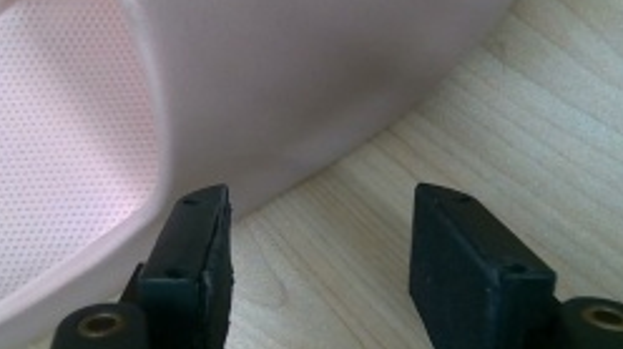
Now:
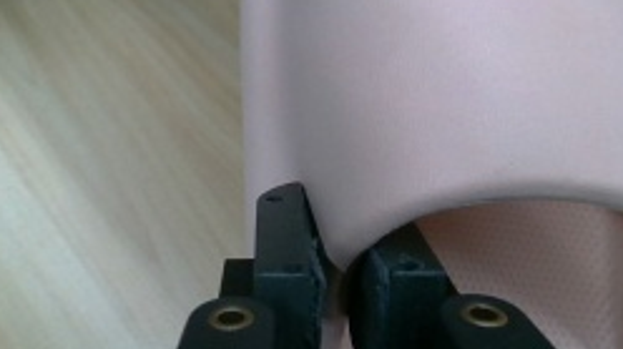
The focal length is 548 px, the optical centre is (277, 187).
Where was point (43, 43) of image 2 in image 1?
out of view
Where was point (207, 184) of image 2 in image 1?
out of view
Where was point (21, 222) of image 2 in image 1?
out of view
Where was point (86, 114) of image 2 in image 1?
out of view
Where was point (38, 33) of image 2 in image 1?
out of view
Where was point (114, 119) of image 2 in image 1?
out of view
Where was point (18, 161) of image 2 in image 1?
out of view
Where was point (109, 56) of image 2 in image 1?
out of view
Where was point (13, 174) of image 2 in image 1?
out of view
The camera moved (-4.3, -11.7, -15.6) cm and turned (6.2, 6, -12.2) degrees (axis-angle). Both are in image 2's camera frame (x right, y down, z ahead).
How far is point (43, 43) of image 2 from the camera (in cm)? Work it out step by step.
Match in image 1: out of view, so can't triangulate
Depth ≈ 36.5 cm
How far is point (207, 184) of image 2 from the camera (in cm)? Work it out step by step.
Match in image 1: out of view, so can't triangulate
Depth ≈ 34.9 cm
